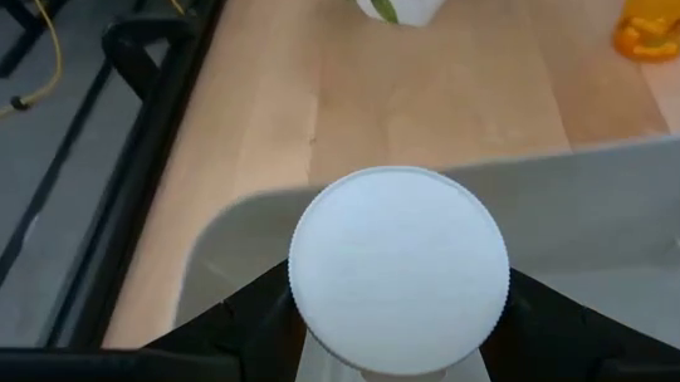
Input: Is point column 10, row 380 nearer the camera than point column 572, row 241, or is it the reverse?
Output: point column 10, row 380
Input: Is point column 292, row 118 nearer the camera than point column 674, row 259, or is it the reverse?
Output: point column 674, row 259
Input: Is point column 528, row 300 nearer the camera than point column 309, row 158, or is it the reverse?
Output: point column 528, row 300
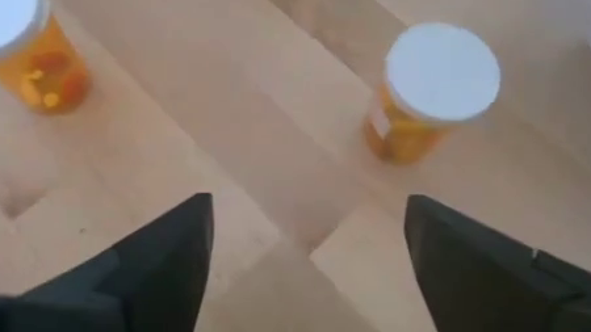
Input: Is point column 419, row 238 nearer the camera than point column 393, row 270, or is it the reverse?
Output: point column 419, row 238
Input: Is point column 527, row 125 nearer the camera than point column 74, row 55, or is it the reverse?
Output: point column 74, row 55
